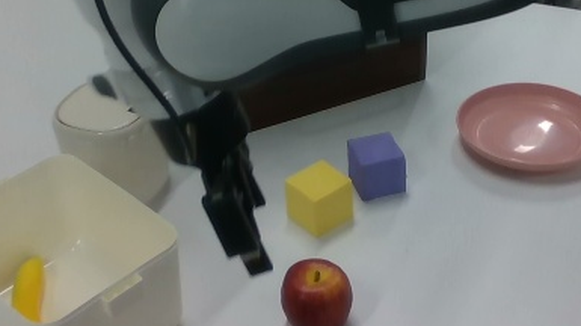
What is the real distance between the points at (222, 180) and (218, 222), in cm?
3.6
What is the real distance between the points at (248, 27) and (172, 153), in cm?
21.6
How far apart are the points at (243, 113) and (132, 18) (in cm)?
13.7
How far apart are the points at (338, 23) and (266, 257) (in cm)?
28.4
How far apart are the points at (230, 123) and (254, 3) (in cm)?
19.8
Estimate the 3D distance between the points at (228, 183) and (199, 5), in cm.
23.1
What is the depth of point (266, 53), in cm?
55.5
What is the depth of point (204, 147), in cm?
71.7
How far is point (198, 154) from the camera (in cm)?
72.1
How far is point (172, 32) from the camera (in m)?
0.547
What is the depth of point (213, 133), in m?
0.714
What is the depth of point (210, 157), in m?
0.722
